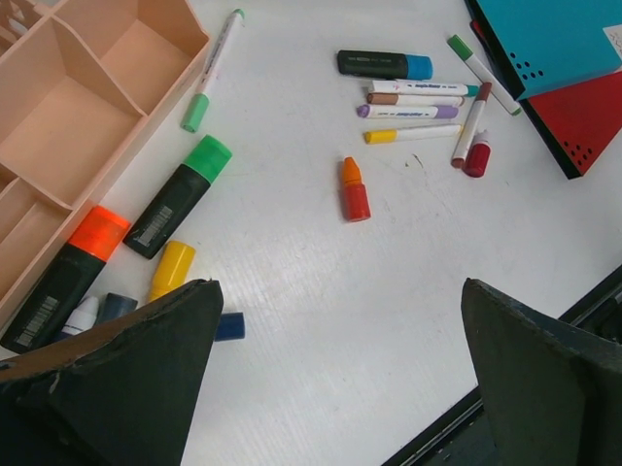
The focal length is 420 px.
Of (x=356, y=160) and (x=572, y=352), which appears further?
(x=356, y=160)

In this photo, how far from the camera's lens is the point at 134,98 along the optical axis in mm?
330

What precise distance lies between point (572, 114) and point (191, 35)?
47.1cm

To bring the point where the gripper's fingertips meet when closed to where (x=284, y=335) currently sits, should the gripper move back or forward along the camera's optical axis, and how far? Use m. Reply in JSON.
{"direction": "forward", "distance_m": 0.198}

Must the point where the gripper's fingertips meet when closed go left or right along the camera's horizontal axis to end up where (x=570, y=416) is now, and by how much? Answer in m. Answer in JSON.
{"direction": "right", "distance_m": 0.039}

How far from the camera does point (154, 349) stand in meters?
0.103

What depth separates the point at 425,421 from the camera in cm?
38.2

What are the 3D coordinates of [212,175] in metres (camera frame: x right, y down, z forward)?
(-0.076, -0.045, 0.335)

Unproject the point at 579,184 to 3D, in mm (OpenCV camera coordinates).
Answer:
(354, -64, 529)

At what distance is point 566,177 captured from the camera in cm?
52.1

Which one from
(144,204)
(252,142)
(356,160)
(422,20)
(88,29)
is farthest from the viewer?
(422,20)

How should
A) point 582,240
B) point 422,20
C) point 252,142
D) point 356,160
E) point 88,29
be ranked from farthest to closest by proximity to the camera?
point 582,240 > point 422,20 > point 356,160 > point 252,142 > point 88,29

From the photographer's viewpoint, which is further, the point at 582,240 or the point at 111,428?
the point at 582,240

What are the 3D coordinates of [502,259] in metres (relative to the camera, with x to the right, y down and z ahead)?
(0.214, 0.030, 0.454)

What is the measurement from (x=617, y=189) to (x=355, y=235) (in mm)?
431

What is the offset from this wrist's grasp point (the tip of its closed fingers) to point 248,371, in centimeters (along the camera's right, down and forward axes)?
(-5.8, 8.8, 18.2)

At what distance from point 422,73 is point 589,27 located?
0.986 ft

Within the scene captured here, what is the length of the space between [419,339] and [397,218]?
117mm

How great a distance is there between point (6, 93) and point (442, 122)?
0.380 meters

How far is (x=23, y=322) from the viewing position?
274mm

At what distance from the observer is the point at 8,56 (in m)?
0.223

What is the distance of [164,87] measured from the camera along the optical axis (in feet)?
1.115

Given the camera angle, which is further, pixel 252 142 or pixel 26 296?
pixel 252 142

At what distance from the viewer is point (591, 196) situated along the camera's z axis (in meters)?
0.534

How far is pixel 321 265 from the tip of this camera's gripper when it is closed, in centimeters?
22.1

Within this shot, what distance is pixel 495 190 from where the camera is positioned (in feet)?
1.533

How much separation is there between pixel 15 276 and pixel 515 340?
11.39 inches
